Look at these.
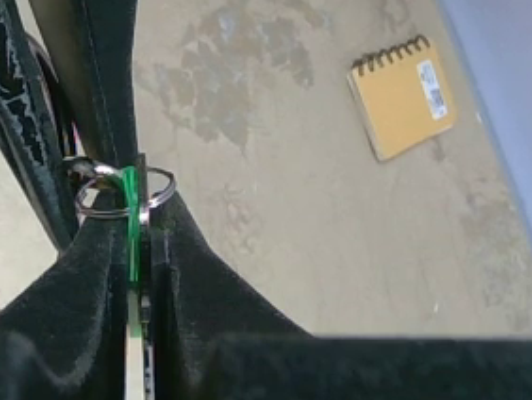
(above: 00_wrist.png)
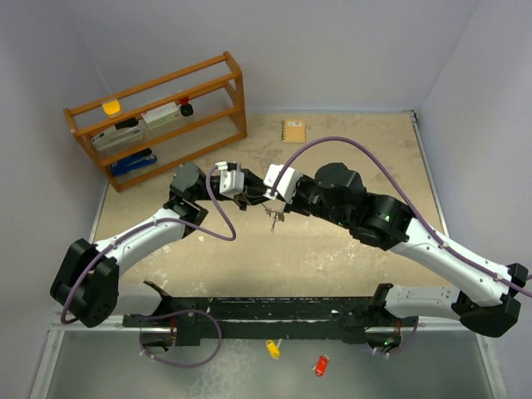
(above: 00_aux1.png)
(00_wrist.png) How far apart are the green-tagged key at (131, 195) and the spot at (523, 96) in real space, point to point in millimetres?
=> 657 mm
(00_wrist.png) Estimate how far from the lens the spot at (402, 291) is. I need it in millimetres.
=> 642 mm
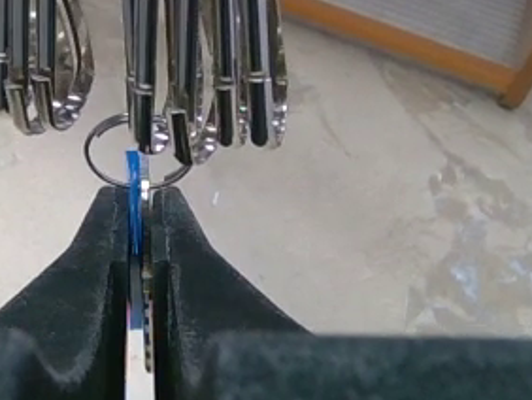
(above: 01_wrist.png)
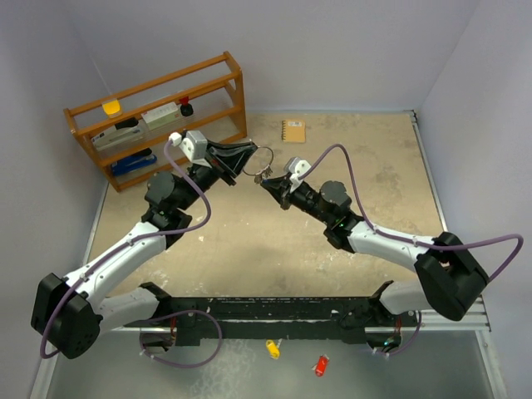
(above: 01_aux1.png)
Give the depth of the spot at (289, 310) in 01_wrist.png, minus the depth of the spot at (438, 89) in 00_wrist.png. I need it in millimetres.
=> -285 mm
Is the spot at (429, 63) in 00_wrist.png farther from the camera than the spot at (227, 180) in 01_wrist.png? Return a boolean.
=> true
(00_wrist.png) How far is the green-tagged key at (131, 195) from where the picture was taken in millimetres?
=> 134 mm
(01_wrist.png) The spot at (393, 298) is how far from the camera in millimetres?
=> 406 mm
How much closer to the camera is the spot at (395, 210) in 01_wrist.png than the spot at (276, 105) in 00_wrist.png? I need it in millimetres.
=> 137 mm
